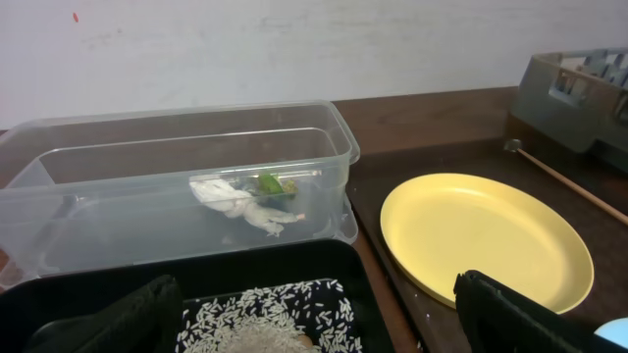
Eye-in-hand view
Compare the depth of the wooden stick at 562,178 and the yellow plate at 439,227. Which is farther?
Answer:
The wooden stick
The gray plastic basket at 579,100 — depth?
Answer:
Approx. 0.454 metres
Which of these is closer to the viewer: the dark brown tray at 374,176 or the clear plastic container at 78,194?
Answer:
The clear plastic container
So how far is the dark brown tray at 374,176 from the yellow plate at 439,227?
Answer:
Approx. 0.108 metres
